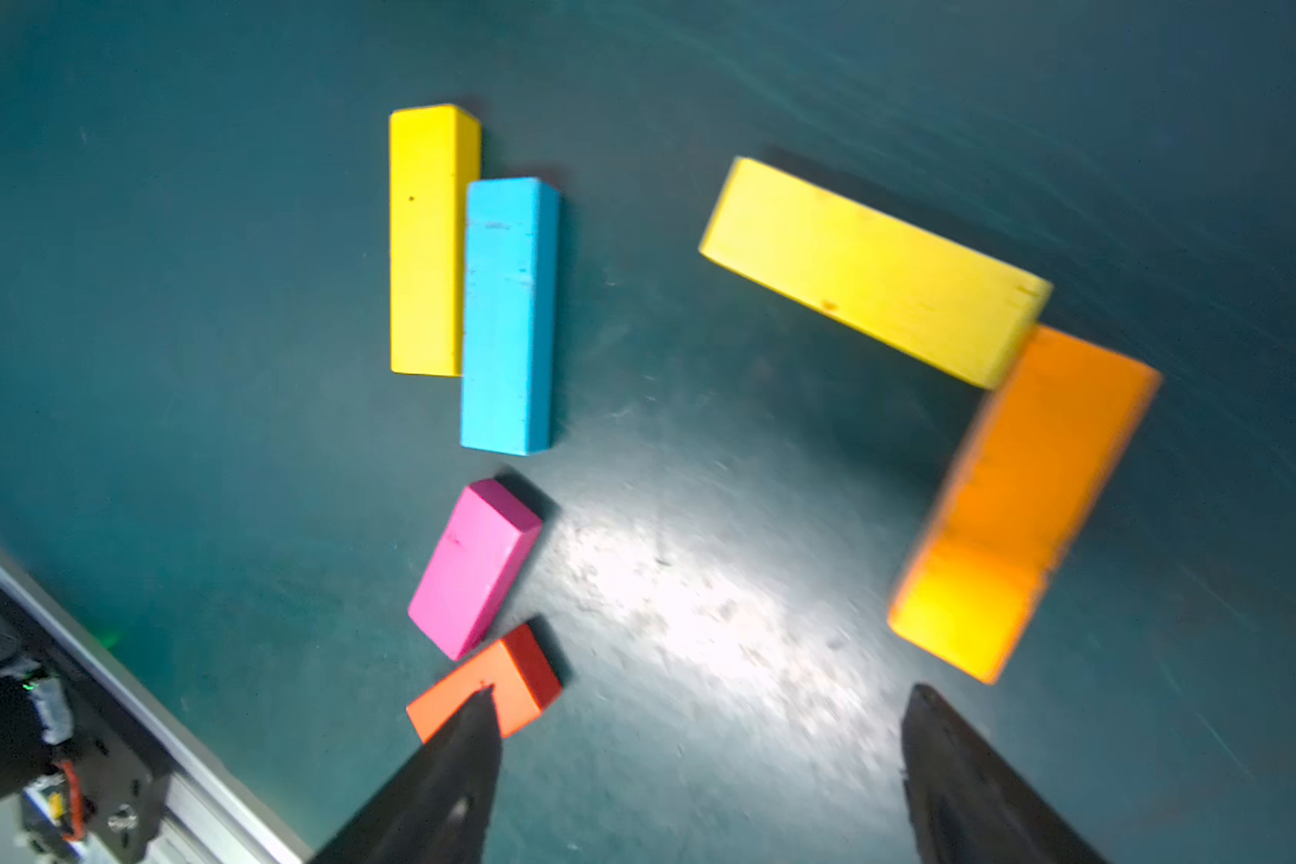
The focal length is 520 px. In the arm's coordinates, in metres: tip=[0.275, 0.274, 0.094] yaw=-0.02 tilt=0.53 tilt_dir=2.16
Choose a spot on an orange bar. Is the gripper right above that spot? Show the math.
Orange bar: pixel (1021, 503)
Spot straight below the gripper: (767, 599)
Error right in the image ~ 0.069 m
Error up in the image ~ 0.034 m
Image right, in the arm's axes = (cos(yaw), sin(yaw)) = (cos(-0.02), sin(-0.02)) = (1.000, -0.020)
Image up, in the arm's axes = (-sin(yaw), cos(yaw)) = (0.020, 1.000)
Move = error right * image right + error up * image up = 0.069 * (1.000, -0.020) + 0.034 * (0.020, 1.000) = (0.070, 0.033) m
Target = tip + move = (0.275, 0.274) + (0.070, 0.033) = (0.345, 0.307) m
Distance to move = sqrt(0.070**2 + 0.033**2) = 0.077 m
Lined up (within 0.02 m)? 0.077 >= 0.02, so no
